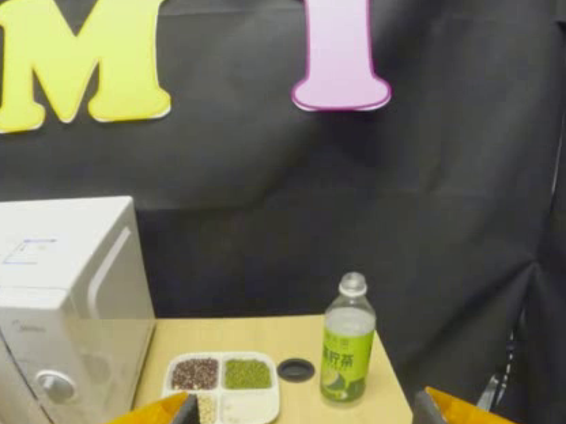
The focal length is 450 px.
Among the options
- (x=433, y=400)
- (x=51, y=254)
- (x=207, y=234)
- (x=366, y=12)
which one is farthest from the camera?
(x=207, y=234)

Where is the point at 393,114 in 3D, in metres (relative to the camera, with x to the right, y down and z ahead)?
(0.188, -0.190, 0.709)

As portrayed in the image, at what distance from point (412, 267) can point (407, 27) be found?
0.49 meters

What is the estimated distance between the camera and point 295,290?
0.81m

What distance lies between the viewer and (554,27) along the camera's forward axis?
0.62 meters

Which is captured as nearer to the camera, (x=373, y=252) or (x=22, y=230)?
(x=22, y=230)

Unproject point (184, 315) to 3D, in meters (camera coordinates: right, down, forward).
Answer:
(-0.196, 0.232, 0.821)

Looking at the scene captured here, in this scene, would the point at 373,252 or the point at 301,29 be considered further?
the point at 373,252

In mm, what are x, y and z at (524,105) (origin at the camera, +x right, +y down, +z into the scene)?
(430, -223, 672)

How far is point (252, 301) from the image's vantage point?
0.82 metres

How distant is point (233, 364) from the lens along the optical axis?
582mm

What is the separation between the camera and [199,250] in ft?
2.57

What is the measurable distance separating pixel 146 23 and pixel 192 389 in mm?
673

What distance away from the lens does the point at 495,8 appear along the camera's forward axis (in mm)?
630

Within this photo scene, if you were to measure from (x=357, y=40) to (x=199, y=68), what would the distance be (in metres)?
0.27

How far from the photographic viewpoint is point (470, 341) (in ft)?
2.78

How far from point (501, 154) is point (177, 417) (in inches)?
29.35

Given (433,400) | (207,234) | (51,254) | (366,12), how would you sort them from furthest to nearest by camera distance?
(207,234), (366,12), (51,254), (433,400)

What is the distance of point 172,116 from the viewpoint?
0.72m

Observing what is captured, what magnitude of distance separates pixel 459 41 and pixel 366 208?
15.08 inches

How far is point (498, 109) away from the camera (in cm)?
68.7

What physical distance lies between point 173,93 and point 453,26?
1.661ft

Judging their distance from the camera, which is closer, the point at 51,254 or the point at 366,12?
the point at 51,254
